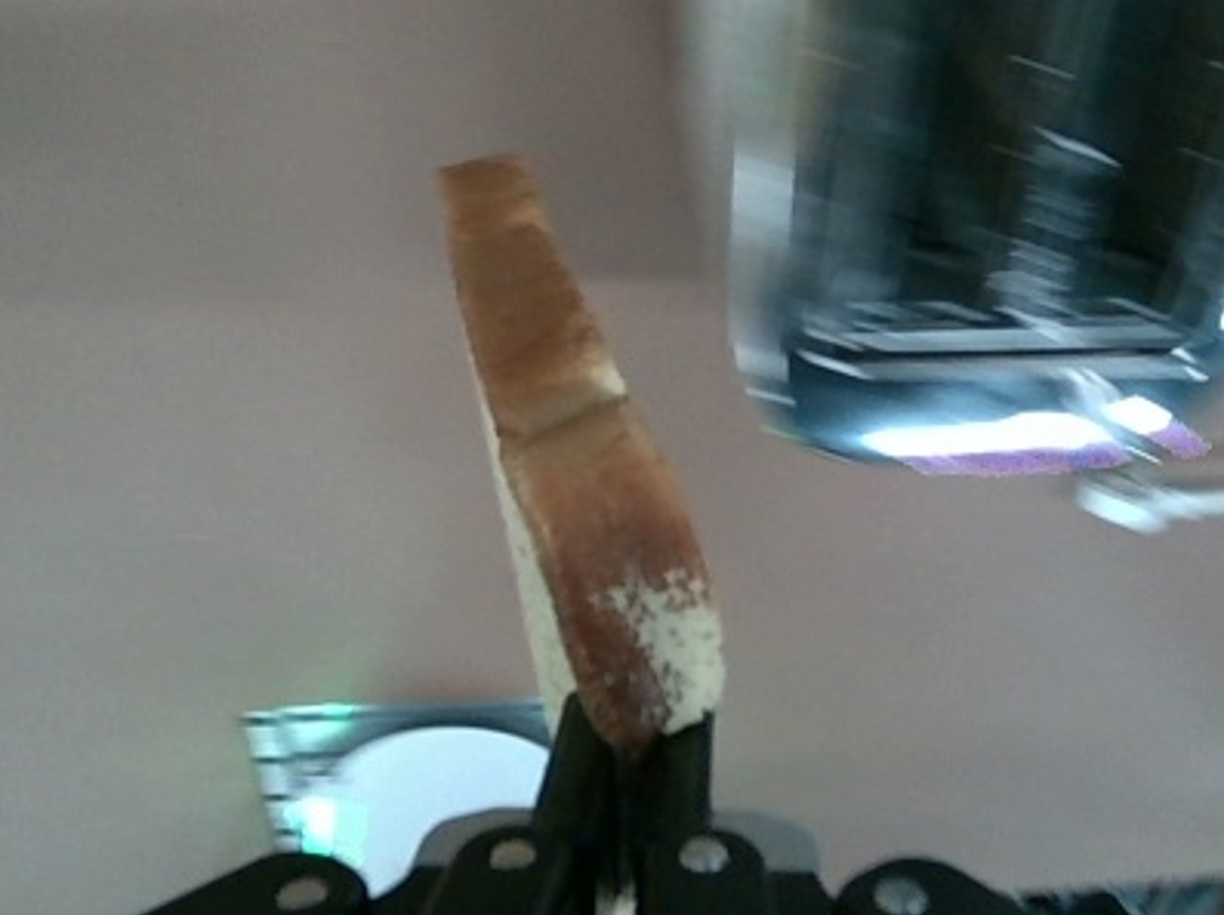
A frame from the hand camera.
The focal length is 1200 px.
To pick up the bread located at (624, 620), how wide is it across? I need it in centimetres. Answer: About 2.0 cm.
